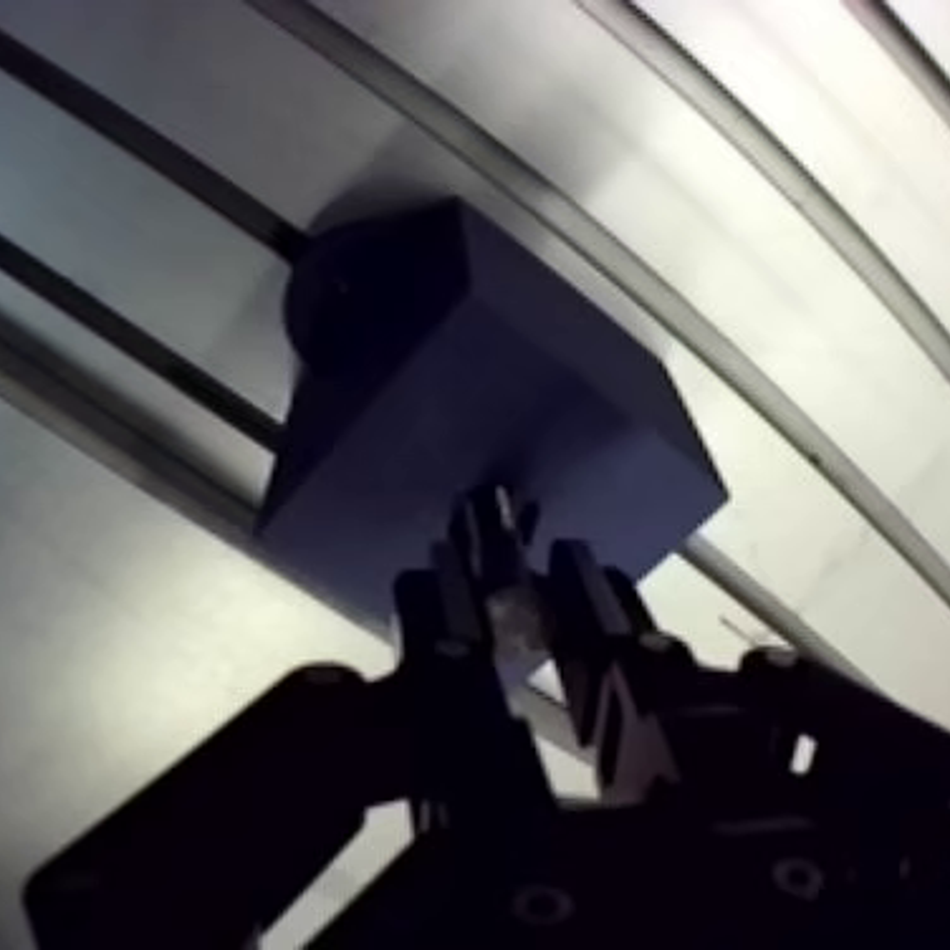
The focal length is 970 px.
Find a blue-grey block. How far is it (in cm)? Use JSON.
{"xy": [476, 385], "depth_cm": 18.5}
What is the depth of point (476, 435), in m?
0.190
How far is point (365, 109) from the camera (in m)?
0.226
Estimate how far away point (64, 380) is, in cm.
27.4
